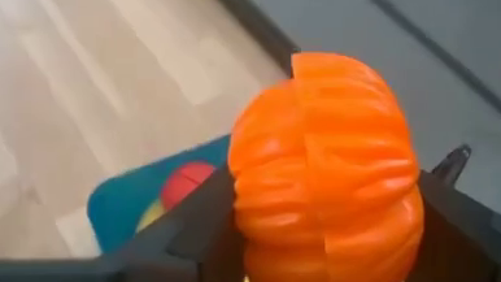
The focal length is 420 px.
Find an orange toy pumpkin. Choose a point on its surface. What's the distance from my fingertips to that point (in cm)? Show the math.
Where the fingertips would meet: pixel (320, 185), depth ≈ 10.9 cm
Orange toy pumpkin: pixel (322, 156), depth ≈ 8.1 cm
Ahead = object depth - fingertip depth = 8.1 - 10.9 = -2.8 cm
Right of the fingertips ≈ -0.2 cm
Down from the fingertips ≈ -1.0 cm
Straight-line distance = √(ahead² + right² + down²) = √((-2.8)² + (-0.2)² + (-1.0)²) = 3.0 cm
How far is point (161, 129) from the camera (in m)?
0.37
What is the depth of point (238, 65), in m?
0.43
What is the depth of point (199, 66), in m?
0.42
